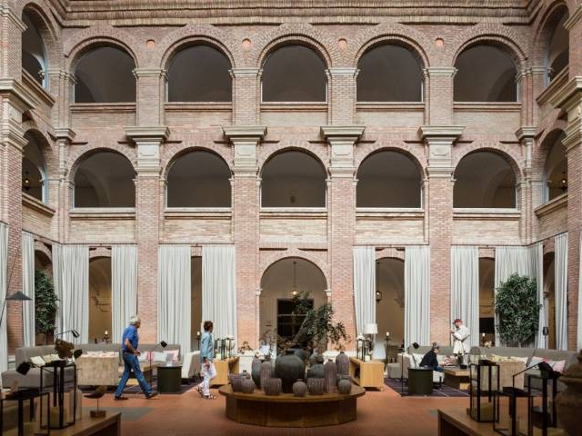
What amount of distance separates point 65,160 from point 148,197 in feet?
9.09

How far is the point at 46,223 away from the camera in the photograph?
20.7 metres

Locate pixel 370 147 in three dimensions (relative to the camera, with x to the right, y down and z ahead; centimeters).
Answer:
(234, -207, 2128)

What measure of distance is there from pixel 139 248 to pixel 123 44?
6127 mm

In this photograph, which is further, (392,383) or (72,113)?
(72,113)

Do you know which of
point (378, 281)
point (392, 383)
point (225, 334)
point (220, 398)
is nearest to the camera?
point (220, 398)

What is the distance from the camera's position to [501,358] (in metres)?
17.1

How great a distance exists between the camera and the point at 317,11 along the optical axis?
21.4 meters

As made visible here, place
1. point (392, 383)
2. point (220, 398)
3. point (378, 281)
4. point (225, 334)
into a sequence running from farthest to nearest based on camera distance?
point (378, 281), point (225, 334), point (392, 383), point (220, 398)

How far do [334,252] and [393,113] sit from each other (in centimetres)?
453

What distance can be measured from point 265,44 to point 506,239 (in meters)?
9.13

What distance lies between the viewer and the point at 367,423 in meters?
11.4

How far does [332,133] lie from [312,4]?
3881 mm

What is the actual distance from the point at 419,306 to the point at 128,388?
8977 mm

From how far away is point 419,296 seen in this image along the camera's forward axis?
69.0 ft

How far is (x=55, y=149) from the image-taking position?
21.3 m

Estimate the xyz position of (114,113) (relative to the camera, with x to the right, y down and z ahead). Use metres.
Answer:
(-5.30, -3.15, 21.69)

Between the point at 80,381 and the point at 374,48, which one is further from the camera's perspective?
the point at 374,48

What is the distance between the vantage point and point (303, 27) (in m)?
21.4

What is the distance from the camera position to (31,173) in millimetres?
26668

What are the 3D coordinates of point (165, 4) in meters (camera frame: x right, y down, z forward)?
(-3.72, -6.33, 21.40)

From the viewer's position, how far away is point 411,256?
2109cm
